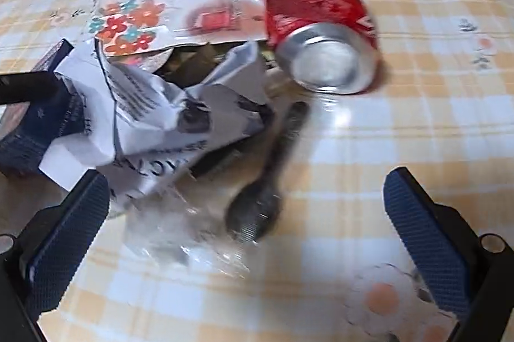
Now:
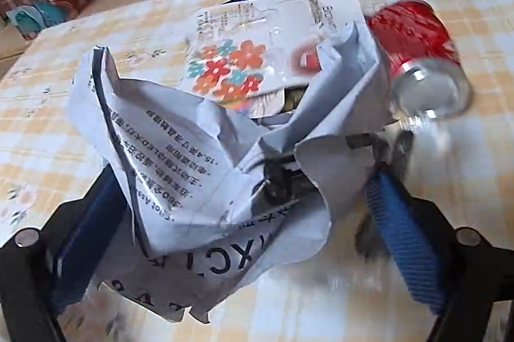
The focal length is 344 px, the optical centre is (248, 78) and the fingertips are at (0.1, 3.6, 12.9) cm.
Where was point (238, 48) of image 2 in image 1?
[139, 6]
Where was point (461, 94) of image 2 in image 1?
[366, 71]
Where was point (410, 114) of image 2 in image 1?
[302, 84]
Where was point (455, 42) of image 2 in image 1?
[376, 20]
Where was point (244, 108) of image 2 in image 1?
[133, 64]
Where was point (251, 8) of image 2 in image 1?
out of view
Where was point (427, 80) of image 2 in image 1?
[325, 51]
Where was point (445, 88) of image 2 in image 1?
[347, 62]
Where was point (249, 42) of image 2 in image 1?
[151, 1]
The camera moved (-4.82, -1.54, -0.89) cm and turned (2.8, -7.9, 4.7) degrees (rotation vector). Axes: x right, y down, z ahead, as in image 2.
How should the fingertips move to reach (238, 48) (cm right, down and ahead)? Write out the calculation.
Same point in image 1: (139, 6)
Lens distortion: too large to triangulate
Depth: about 30.0 cm
Right of the camera = (x - centre x) * depth / focal length = (238 - 248) * 30.0 / 344 = -0.9 cm
Down from the camera = (y - centre y) * depth / focal length = (48 - 78) * 30.0 / 344 = -2.6 cm
From the fingertips = (right, down, depth) - fingertips = (-0.9, -2.6, 30.0) - (0.1, 3.6, 12.9) = (-1.0, -6.2, 17.1) cm
Would closing now pinch that exact spot? no
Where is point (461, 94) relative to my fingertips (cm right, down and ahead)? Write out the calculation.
Same point in image 1: (366, 71)
Lens distortion: too large to triangulate
Depth: about 21.0 cm
Right of the camera: about 15.1 cm
Down from the camera: about 1.2 cm
From the fingertips = (right, down, depth) - fingertips = (15.1, 1.2, 21.0) - (0.1, 3.6, 12.9) = (15.0, -2.4, 8.1) cm
Would closing now pinch that exact spot? no
